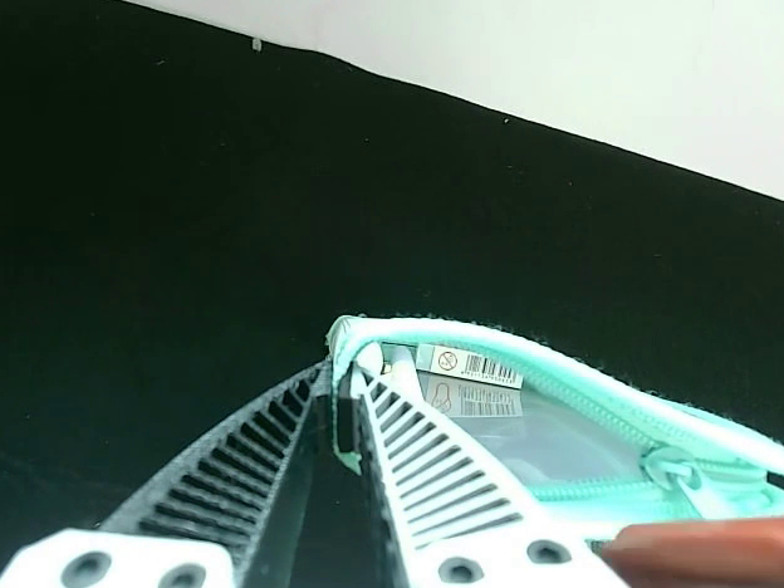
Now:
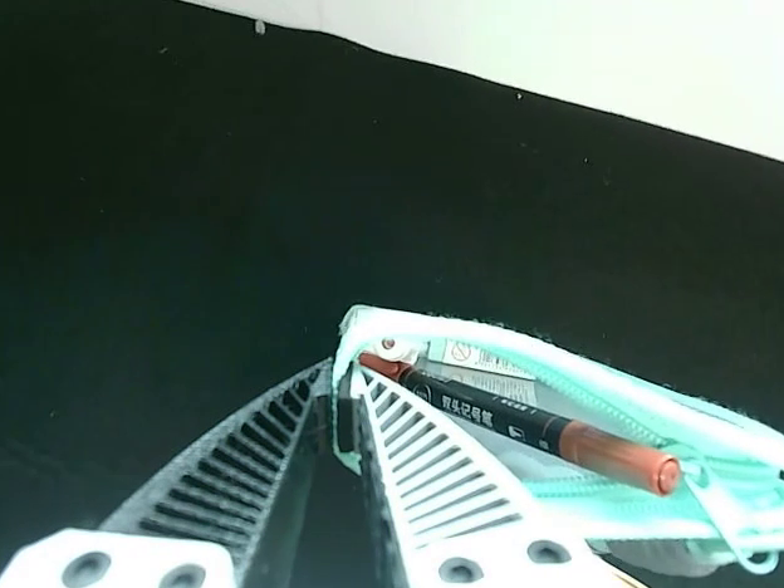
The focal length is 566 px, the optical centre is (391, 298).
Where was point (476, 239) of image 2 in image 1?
[463, 256]
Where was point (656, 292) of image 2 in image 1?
[637, 313]
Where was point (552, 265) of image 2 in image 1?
[536, 284]
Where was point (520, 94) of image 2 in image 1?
[507, 119]
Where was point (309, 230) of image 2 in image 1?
[298, 242]
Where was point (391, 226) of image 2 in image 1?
[379, 241]
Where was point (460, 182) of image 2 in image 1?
[448, 201]
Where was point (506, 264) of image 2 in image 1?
[492, 282]
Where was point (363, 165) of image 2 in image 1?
[353, 180]
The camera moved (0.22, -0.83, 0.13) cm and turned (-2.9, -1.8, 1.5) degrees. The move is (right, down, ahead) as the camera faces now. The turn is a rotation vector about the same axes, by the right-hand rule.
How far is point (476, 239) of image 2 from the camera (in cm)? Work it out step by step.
Match in image 1: (463, 256)
Lens distortion: small
Corrected for the turn = (463, 256) rotated by (2.9, 1.8, -1.5) degrees = (480, 225)
Shift in y = 225 − 239 = -14 px
Pixels from centre = 225 − 298 = -73 px
Depth = (focal length × move down − pixels from centre × move ahead) / shift = (566 × (-0.83) − (-73) × 0.13) / (-14) = (-469.78 − (-9.49)) / (-14) = -460.29 / (-14) = 32.9 cm
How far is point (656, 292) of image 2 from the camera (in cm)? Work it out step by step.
Match in image 1: (637, 313)
Lens distortion: small
Corrected for the turn = (637, 313) rotated by (2.9, 1.8, -1.5) degrees = (658, 278)
Shift in y = 278 − 292 = -14 px
Pixels from centre = 278 − 298 = -20 px
Depth = (focal length × move down − pixels from centre × move ahead) / shift = (566 × (-0.83) − (-20) × 0.13) / (-14) = (-469.78 − (-2.6)) / (-14) = -467.18 / (-14) = 33.4 cm
